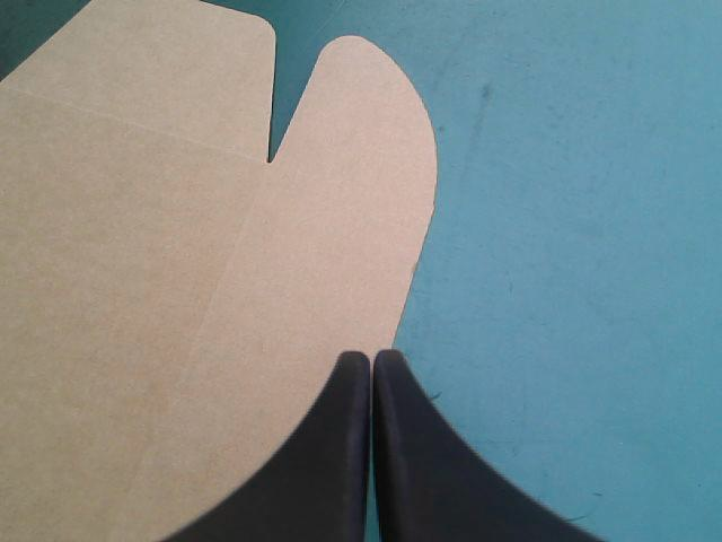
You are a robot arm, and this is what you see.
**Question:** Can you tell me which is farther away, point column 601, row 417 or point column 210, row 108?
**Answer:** Point column 210, row 108

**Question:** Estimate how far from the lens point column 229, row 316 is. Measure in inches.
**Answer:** 11.4 inches

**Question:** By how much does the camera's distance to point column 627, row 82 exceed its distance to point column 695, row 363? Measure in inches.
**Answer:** 2.0 inches

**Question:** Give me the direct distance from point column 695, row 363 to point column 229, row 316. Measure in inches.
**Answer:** 9.5 inches

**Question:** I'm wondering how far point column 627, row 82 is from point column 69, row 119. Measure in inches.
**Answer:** 13.1 inches

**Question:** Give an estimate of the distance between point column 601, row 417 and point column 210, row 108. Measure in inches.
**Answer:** 10.8 inches

